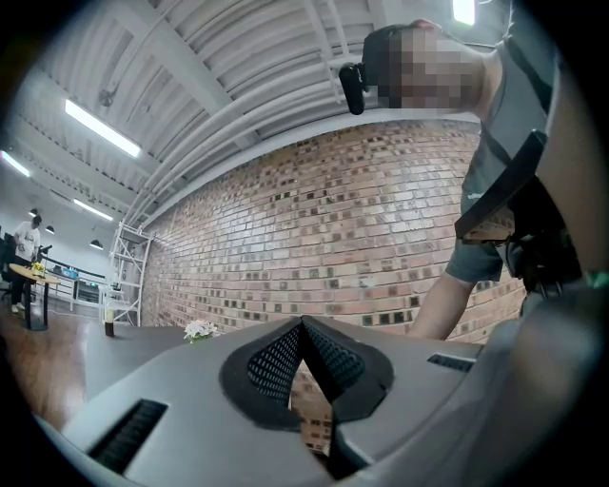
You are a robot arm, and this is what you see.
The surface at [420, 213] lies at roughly 63.4 cm from the camera.
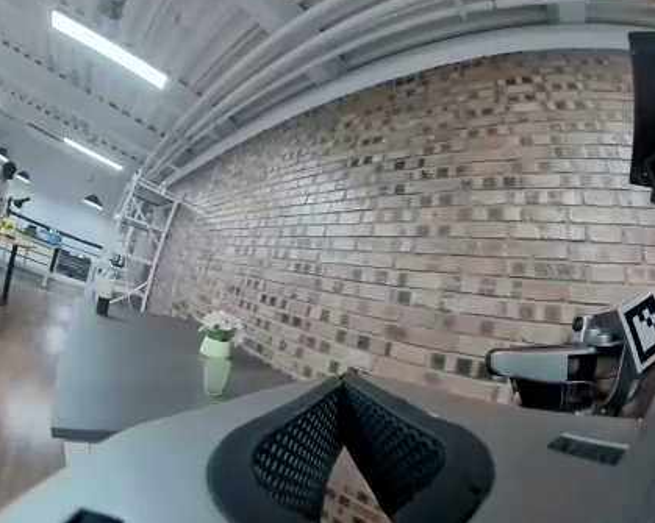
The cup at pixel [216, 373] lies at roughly 65.1 cm from the camera.
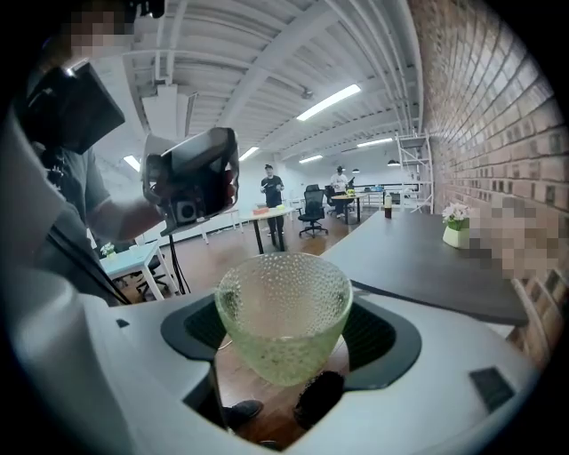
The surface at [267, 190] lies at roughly 270.1 cm from the camera.
